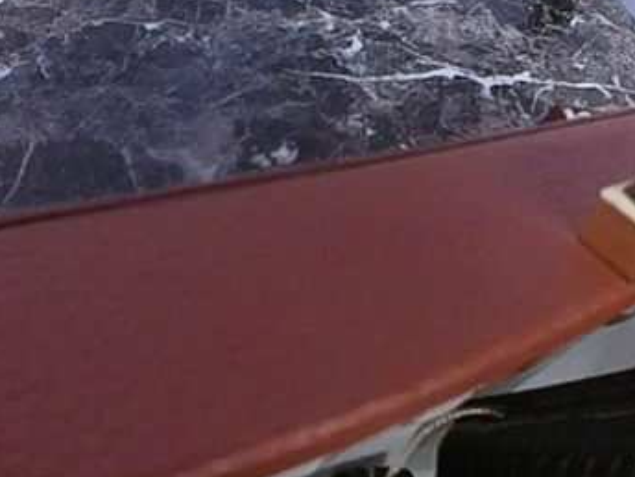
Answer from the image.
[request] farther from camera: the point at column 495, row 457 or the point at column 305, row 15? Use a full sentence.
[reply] Between the point at column 495, row 457 and the point at column 305, row 15, the greater distance from the camera belongs to the point at column 305, row 15.
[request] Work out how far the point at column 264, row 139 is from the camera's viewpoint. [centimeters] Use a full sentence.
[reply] The distance from the camera to the point at column 264, row 139 is 32.9 centimeters.
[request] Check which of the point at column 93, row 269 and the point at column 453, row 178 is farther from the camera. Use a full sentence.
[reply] Of the point at column 93, row 269 and the point at column 453, row 178, the camera is farther from the point at column 453, row 178.
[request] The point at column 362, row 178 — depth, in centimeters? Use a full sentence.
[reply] In this image, the depth of the point at column 362, row 178 is roughly 9.0 centimeters.
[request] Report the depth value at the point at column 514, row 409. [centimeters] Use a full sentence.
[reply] The point at column 514, row 409 is at a depth of 9.3 centimeters.
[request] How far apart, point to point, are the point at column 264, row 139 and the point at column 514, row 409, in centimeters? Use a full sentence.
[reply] Between the point at column 264, row 139 and the point at column 514, row 409, the distance is 25.5 centimeters.
